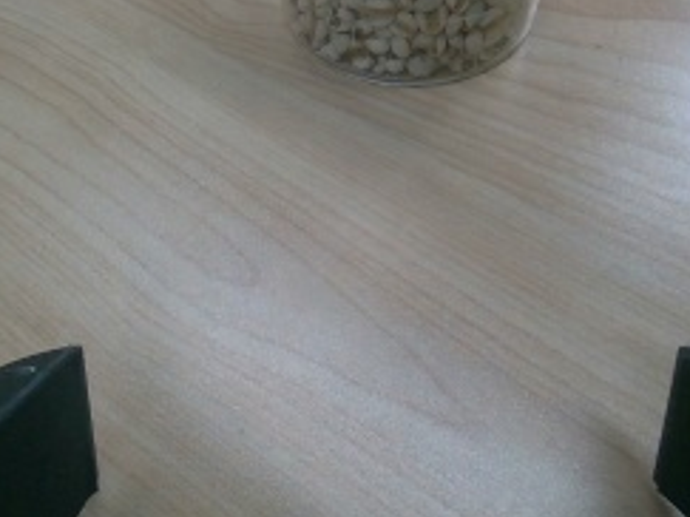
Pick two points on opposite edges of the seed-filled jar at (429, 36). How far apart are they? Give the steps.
Real size ≈ 7.5 cm
Edges: (293, 36), (526, 36)
Apparent size = 526 - 293 = 233 px
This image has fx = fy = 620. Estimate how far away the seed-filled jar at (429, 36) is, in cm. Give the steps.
Depth = focal length · real size / apparent size = 620 · 7.5 / 233 = 20.0 cm
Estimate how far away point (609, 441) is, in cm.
13.6
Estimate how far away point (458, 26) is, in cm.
18.2
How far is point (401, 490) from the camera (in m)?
0.133
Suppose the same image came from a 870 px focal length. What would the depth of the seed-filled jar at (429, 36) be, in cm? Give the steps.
Depth = focal length · real size / apparent size = 870 · 7.5 / 233 = 28.0 cm
